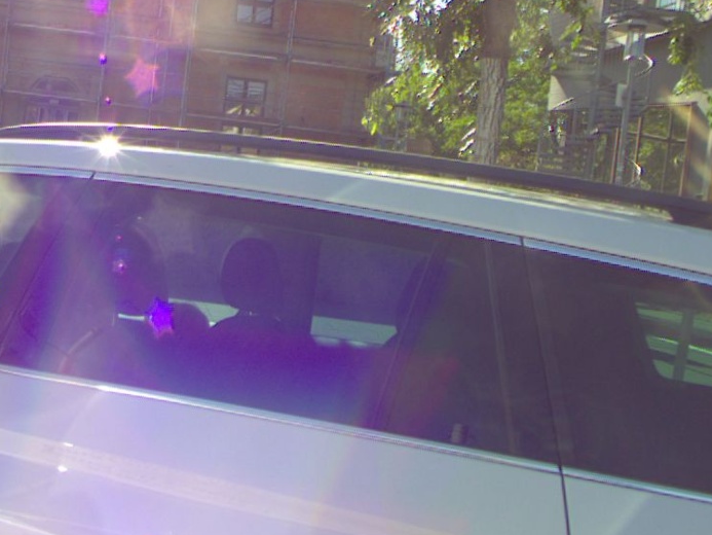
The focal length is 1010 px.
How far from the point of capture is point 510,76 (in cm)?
486

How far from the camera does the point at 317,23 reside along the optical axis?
33294 millimetres

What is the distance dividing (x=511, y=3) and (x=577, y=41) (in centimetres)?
105

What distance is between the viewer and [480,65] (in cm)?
527

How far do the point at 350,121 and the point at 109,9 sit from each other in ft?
28.4

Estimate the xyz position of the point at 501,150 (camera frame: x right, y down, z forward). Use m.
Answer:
(0.63, -0.52, 4.91)

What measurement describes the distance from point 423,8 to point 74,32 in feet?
85.7

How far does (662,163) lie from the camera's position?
59.1 metres

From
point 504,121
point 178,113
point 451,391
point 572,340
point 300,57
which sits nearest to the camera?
point 572,340

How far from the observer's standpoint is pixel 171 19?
3144cm

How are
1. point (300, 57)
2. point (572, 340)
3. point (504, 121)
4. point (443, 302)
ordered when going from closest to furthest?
point (572, 340)
point (443, 302)
point (504, 121)
point (300, 57)

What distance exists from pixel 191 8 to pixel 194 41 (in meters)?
1.08

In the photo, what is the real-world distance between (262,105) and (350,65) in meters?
3.02

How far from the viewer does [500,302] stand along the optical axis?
187cm

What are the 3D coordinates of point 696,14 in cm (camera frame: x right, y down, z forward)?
(153, -114, 519)

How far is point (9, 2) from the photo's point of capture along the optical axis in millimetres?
29763

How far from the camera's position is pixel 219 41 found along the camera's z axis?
32.6m

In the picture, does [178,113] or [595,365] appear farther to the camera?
[178,113]

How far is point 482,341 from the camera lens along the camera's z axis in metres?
1.90

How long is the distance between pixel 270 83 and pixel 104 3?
5959 mm

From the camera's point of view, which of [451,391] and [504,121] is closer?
[451,391]

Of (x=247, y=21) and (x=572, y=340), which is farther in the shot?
(x=247, y=21)

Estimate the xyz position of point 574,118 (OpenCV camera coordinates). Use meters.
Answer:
(5.98, -4.11, 30.91)
